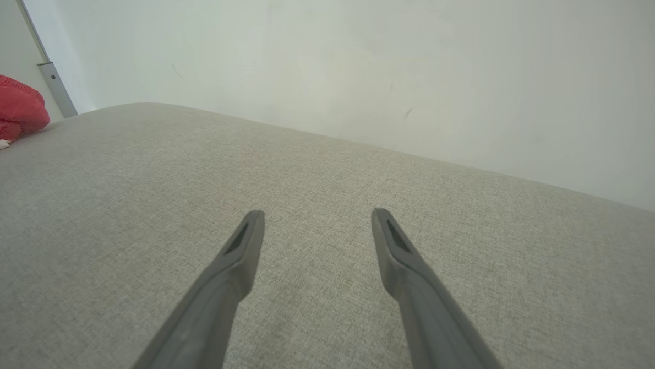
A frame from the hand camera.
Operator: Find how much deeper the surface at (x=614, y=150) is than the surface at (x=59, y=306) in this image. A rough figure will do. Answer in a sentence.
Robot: The offset in depth of the surface at (x=614, y=150) relative to the surface at (x=59, y=306) is 16 cm.
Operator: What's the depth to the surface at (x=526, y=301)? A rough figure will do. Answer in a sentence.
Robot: The surface at (x=526, y=301) has a depth from the camera of 14 cm.
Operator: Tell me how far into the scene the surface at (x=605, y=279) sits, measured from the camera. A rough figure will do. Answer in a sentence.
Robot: The estimated depth of the surface at (x=605, y=279) from the camera is 16 cm.
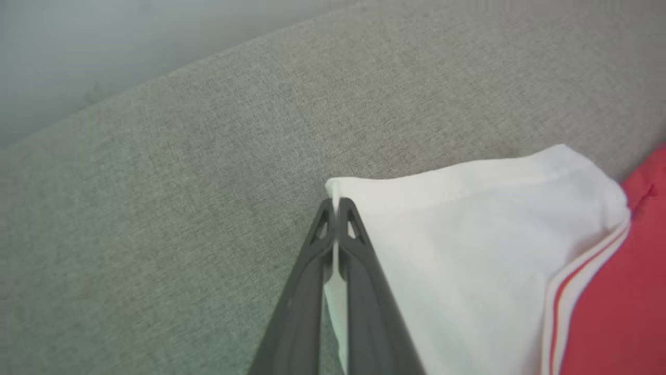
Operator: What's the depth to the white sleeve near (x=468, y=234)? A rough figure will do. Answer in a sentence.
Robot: The white sleeve near (x=468, y=234) has a depth from the camera of 13 cm.
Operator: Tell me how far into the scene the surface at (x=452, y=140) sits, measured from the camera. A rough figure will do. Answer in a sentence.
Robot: The estimated depth of the surface at (x=452, y=140) from the camera is 15 cm.
